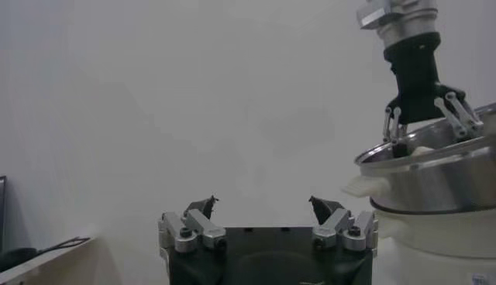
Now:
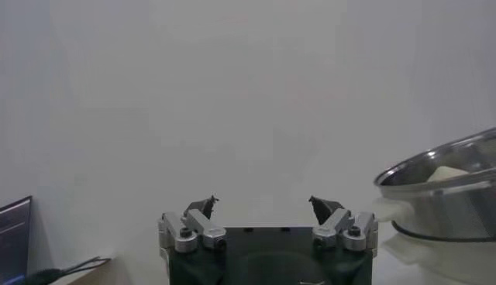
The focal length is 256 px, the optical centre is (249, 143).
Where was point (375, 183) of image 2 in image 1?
[356, 162]
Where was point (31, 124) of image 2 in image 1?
[3, 99]
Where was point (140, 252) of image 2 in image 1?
[122, 232]
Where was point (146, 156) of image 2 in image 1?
[127, 135]
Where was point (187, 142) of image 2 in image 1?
[171, 121]
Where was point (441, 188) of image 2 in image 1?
[417, 163]
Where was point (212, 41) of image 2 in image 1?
[198, 18]
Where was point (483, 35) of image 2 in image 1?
[467, 22]
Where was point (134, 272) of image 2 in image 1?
[115, 252]
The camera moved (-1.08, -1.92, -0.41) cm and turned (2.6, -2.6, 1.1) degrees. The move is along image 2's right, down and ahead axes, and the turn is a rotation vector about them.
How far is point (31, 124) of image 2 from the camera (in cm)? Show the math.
Match in image 1: (3, 99)
Lens distortion: small
Without the rotation = (3, 99) rotated by (-2.6, 2.6, -1.1) degrees = (25, 117)
Disparity in y = 117 - 124 = -7 px, too small to triangulate
Depth by eye: about 73.4 cm
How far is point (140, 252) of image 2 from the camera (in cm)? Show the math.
Match in image 1: (122, 232)
Lens distortion: small
Without the rotation = (122, 232) rotated by (-2.6, 2.6, -1.1) degrees = (136, 246)
Disparity in y = 246 - 252 = -6 px, too small to triangulate
Depth by eye: about 69.1 cm
